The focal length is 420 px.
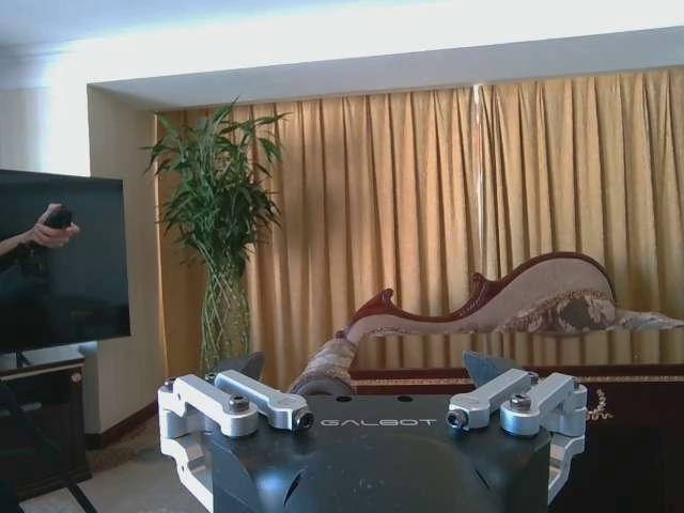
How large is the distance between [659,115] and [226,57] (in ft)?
10.020

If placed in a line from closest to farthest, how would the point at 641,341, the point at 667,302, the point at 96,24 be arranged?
the point at 641,341 < the point at 96,24 < the point at 667,302

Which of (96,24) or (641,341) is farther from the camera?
(96,24)

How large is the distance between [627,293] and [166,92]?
139.63 inches

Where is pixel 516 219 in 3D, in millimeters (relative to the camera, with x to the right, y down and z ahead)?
(1293, -318, 3132)

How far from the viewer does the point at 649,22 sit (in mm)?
2253

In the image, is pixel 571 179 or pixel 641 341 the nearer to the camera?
pixel 641 341

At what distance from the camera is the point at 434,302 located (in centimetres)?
318.2

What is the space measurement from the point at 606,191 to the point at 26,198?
3702 mm

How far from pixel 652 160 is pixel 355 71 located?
227.5 cm

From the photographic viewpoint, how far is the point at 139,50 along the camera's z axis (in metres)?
2.558

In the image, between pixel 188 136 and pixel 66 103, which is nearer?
pixel 66 103

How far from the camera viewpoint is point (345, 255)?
10.670ft

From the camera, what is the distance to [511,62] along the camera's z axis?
8.610 feet

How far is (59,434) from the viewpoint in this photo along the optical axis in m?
2.141

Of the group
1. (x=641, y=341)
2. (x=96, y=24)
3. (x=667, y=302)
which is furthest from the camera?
(x=667, y=302)

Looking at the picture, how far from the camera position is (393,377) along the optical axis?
42.63 inches

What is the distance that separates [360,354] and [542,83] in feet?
9.395

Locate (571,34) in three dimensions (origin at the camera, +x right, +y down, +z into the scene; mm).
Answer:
(1254, -1252, 2297)

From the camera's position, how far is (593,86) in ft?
10.139

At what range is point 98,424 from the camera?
2608 millimetres

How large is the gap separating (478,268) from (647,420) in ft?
6.962

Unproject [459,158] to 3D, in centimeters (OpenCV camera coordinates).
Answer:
(86.2, -77.1, 313.3)
